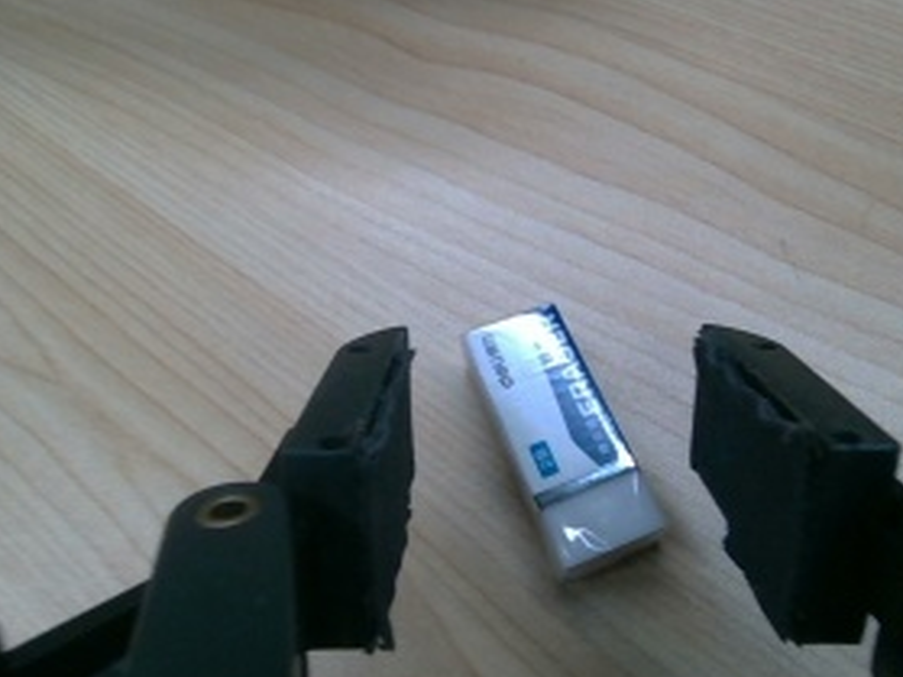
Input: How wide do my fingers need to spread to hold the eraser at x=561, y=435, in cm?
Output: That'd be about 1.8 centimetres.
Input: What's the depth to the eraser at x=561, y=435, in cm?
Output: Estimated at 11.2 centimetres.
